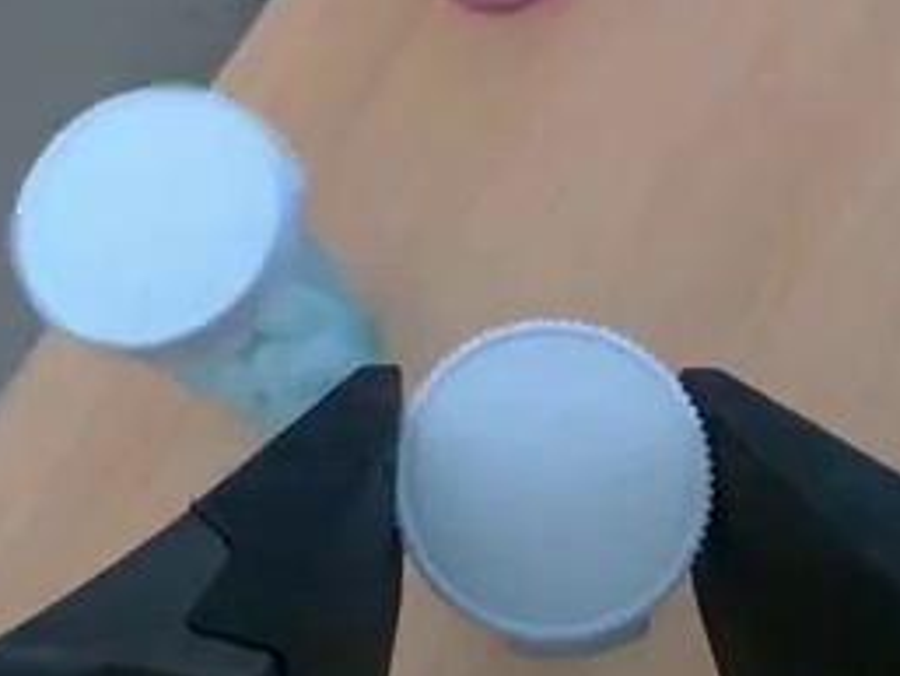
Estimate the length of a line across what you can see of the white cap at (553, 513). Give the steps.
Real size ≈ 2.6 cm
Endpoints: (553, 323), (553, 653)
Apparent size = 653 - 323 = 330 px
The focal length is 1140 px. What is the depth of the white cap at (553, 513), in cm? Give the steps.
Depth = focal length × real size / apparent size = 1140 × 2.6 / 330 = 9.0 cm
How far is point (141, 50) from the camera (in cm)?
132.1
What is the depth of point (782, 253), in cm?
15.8
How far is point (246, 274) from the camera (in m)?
0.104
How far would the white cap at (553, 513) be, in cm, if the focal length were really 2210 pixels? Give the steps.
Depth = focal length × real size / apparent size = 2210 × 2.6 / 330 = 17.4 cm
